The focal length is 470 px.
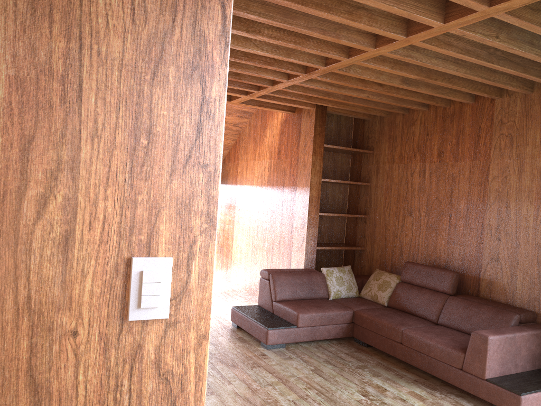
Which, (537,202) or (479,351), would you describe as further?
(537,202)

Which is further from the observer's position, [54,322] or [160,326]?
[160,326]

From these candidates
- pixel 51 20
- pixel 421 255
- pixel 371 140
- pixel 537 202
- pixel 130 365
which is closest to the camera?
pixel 51 20

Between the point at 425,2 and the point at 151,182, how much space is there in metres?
2.08

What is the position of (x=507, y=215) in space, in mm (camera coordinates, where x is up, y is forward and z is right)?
(-82, 3943, 1930)

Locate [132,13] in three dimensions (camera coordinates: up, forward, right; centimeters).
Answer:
(37, 90, -28)

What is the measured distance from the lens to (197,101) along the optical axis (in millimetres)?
973

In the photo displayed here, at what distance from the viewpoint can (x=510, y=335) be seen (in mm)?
3257

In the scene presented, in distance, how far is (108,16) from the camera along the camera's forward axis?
34.7 inches

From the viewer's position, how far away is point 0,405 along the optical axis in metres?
0.83

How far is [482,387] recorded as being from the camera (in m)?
3.17

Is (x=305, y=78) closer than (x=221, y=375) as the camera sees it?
No

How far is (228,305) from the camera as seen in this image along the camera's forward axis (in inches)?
214

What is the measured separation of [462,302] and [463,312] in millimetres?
106

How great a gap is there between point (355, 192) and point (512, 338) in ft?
9.15

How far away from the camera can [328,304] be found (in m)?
4.48

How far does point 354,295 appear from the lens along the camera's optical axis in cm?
489

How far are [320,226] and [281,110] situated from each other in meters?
1.46

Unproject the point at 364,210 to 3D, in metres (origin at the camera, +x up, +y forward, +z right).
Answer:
(-0.05, 5.57, 1.03)

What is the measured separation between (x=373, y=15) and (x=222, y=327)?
10.3ft

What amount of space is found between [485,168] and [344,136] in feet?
6.56

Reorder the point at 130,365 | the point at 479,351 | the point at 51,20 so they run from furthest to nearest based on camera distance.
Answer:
1. the point at 479,351
2. the point at 130,365
3. the point at 51,20

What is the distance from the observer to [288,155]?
555 centimetres
